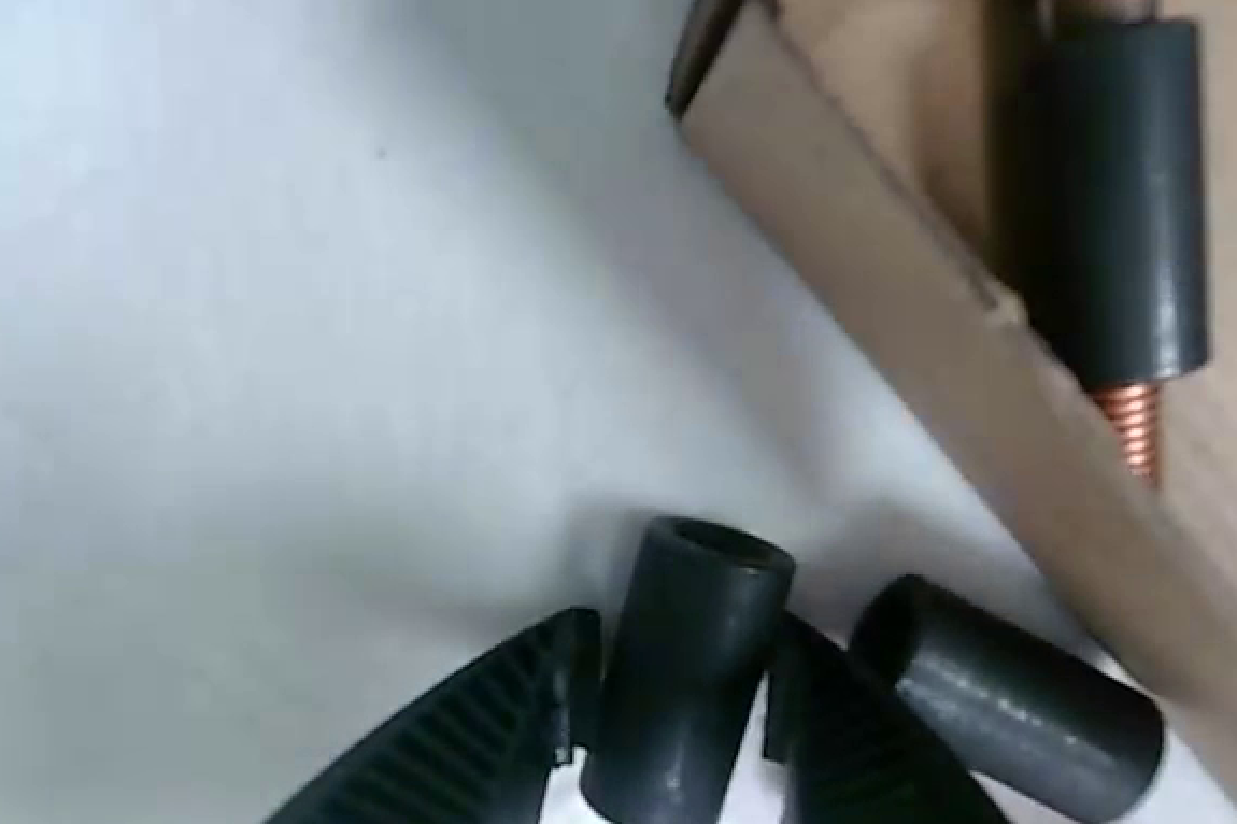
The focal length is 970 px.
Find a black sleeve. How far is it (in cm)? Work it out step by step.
Location: (693, 614)
Endpoints: (610, 659), (752, 702)
Apparent size = √((752 - 610)² + (702 - 659)²) = 148 px
True size ≈ 1.9 cm
Depth = focal length × true size / apparent size = 970 × 1.9 / 148 = 12.5 cm
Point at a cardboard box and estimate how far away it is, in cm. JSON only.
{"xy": [898, 229], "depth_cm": 10.5}
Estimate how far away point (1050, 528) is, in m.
0.131
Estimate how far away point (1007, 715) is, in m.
0.130
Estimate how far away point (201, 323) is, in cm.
13.2
